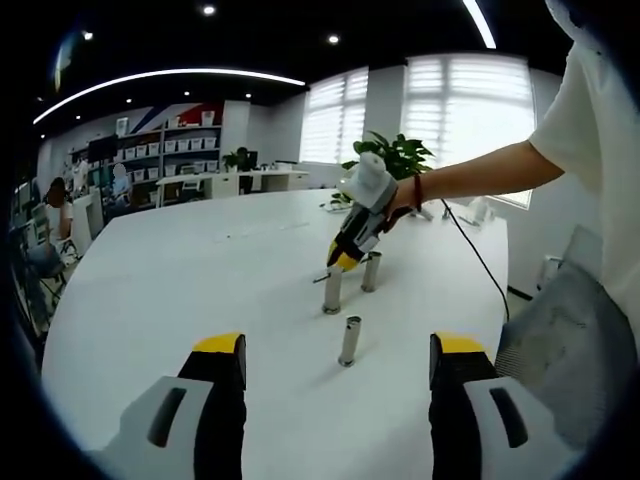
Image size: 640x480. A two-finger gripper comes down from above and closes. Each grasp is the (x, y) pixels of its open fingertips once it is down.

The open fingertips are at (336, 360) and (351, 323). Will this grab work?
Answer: Yes

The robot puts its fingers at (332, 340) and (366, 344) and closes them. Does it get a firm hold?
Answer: Yes

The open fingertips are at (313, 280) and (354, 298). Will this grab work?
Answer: Yes

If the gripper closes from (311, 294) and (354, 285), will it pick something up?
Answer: Yes

